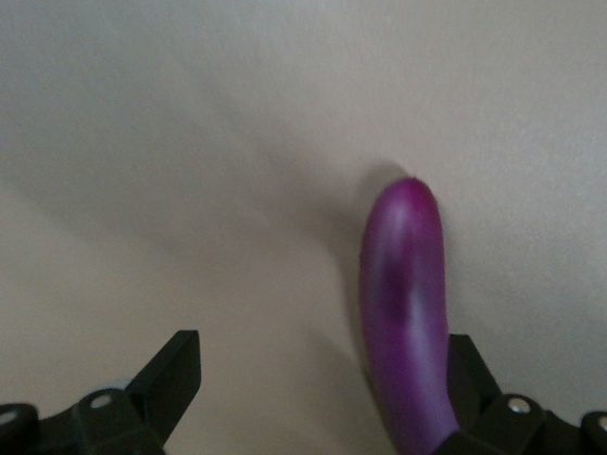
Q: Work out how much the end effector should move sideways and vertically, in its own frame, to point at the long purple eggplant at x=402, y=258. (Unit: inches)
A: The gripper should go 1.3 in right and 1.4 in up.
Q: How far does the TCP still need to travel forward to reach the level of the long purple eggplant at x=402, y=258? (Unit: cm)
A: 1.8 cm in the pointing direction.
